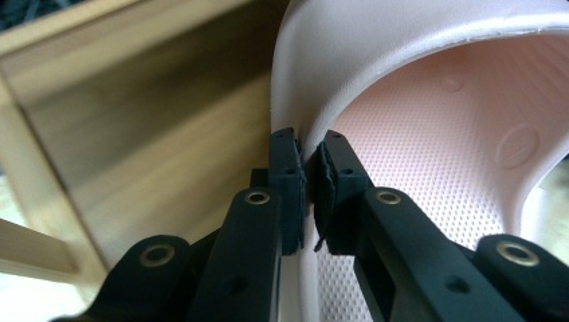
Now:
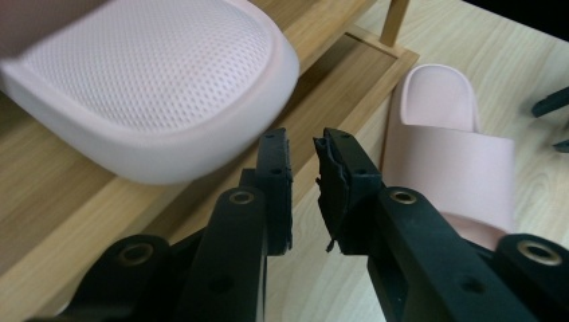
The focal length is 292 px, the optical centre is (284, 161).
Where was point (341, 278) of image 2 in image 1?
hidden
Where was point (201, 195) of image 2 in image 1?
hidden
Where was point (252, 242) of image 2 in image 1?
on the gripper
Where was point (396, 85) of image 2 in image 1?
hidden
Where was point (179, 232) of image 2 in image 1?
hidden
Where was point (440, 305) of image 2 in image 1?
on the gripper
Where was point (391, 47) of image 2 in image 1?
hidden
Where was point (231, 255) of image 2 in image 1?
on the gripper
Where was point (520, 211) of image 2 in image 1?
hidden
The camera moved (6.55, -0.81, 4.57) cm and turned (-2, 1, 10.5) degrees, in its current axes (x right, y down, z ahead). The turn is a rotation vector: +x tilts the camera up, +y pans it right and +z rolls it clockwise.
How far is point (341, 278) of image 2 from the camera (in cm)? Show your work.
In image 1: hidden, so can't triangulate
Estimated depth ≈ 27.0 cm
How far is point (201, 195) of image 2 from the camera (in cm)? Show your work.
In image 1: hidden, so can't triangulate
Estimated depth ≈ 31.0 cm
